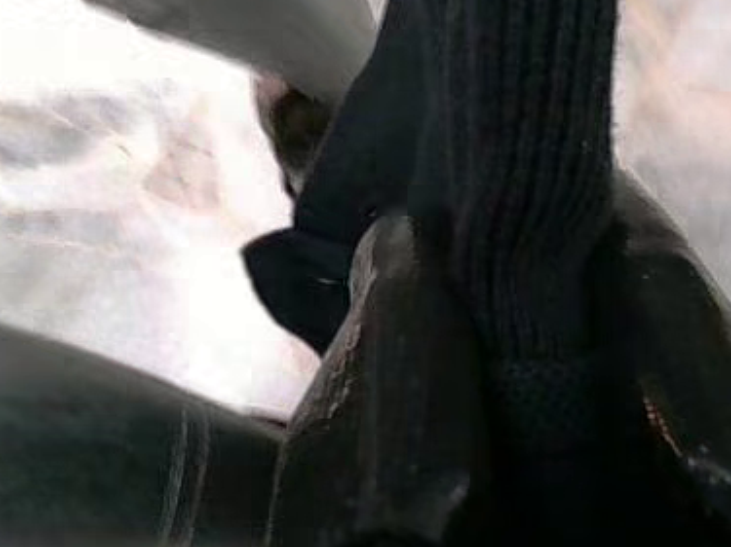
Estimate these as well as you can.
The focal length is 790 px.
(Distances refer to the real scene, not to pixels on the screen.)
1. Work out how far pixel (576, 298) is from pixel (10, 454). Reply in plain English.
Pixel (10, 454) lies at a distance from pixel (576, 298) of about 23.5 cm.
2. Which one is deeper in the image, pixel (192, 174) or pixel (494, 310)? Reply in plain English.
Of pixel (494, 310) and pixel (192, 174), the one with the larger depth is pixel (192, 174).
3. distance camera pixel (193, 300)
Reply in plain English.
Measured from the camera, pixel (193, 300) is 88.2 cm away.
